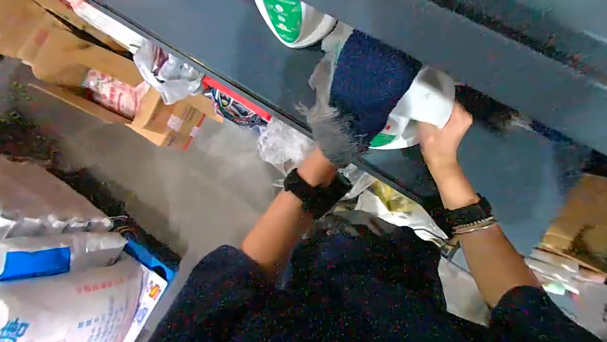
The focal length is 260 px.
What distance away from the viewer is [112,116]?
1.415 meters

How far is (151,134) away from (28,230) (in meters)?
0.587

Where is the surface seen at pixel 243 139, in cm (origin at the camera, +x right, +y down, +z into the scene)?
(-37.3, -19.6, 161.9)

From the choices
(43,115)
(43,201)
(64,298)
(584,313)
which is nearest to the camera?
(584,313)

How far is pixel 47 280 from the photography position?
0.967m

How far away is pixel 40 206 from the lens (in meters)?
1.064

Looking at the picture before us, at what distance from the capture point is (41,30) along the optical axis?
1111 millimetres

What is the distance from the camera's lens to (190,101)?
54.46 inches

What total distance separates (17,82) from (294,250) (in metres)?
1.513

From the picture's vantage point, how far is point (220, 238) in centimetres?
167.4

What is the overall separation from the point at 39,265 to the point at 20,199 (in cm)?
26.3

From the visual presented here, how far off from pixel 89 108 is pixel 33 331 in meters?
1.021

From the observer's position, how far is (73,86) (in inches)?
49.83

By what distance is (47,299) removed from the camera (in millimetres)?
915

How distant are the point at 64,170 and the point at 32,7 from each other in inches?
26.34

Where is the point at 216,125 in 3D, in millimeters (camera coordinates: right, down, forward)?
(-504, -262, 1523)

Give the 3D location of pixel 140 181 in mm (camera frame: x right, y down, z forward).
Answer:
(-970, 63, 1565)

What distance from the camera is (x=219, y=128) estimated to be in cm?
153.7

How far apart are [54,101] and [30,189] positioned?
428mm

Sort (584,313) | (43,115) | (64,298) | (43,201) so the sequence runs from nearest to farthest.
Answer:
(584,313)
(64,298)
(43,201)
(43,115)

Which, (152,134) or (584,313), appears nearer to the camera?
(584,313)

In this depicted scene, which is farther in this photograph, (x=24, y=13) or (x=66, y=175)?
(x=66, y=175)

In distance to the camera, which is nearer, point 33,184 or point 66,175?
point 33,184
